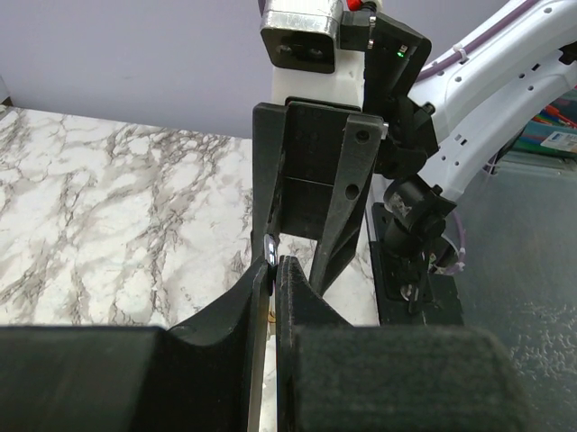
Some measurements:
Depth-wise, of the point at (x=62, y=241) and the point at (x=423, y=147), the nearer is the point at (x=423, y=147).
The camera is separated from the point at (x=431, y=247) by 59.3 centimetres.
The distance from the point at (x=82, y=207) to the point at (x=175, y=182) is 15.0 centimetres.
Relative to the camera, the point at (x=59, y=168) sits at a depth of 60.6 centimetres.
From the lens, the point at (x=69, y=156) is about 63.1 centimetres away.
